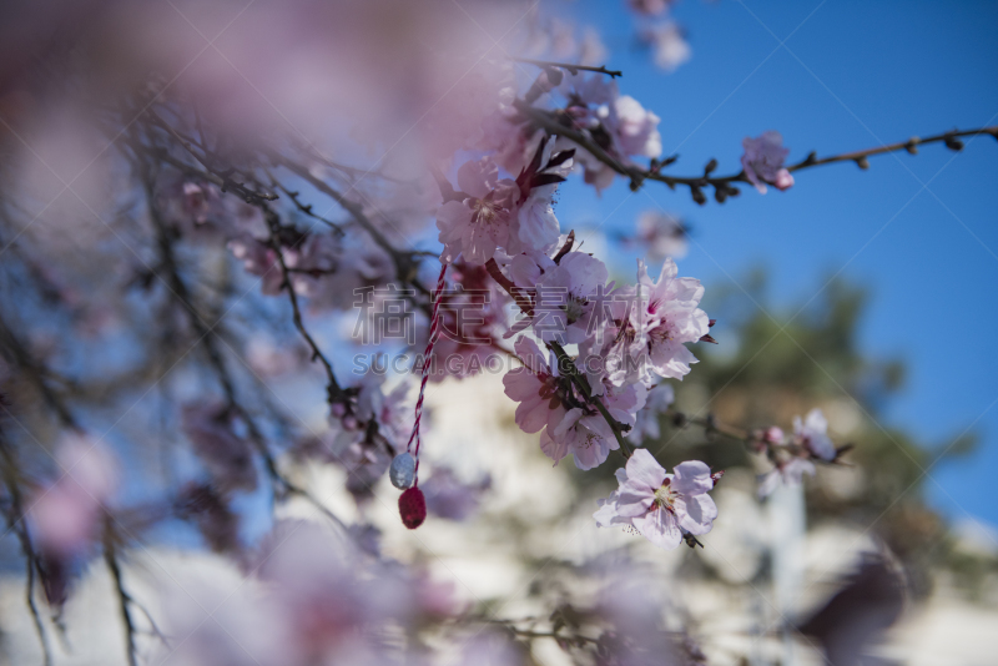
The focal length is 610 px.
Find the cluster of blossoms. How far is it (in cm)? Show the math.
Position in the image: (575, 281)
Opposite edges: (512, 105), (658, 543)
Size in the image = √((658 − 512)² + (543 − 105)²) = 462 px
True size ≈ 13.4 cm
Distance from the camera = focal length × true size ÷ size in the image = 610 × 13.4 ÷ 462 = 17.7 cm
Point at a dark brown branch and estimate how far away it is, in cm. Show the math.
Position in the image: (560, 357)
Opposite edges: (490, 260), (630, 454)
Size in the image = √((630 − 490)² + (454 − 260)²) = 239 px
True size ≈ 6.8 cm
Distance from the camera = focal length × true size ÷ size in the image = 610 × 6.8 ÷ 239 = 17.4 cm
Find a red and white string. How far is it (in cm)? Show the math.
Position in the image: (426, 372)
Opposite edges: (413, 487), (443, 265)
Size in the image = √((443 − 413)² + (487 − 265)²) = 224 px
True size ≈ 6.9 cm
Distance from the camera = focal length × true size ÷ size in the image = 610 × 6.9 ÷ 224 = 18.8 cm
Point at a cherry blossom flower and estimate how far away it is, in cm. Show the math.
Position in the image: (651, 328)
Opposite edges: (608, 378), (694, 278)
Size in the image = √((694 − 608)² + (378 − 278)²) = 132 px
True size ≈ 3.8 cm
Distance from the camera = focal length × true size ÷ size in the image = 610 × 3.8 ÷ 132 = 17.6 cm
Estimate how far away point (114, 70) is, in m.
0.231
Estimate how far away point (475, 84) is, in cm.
24.0
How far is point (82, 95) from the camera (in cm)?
23.8
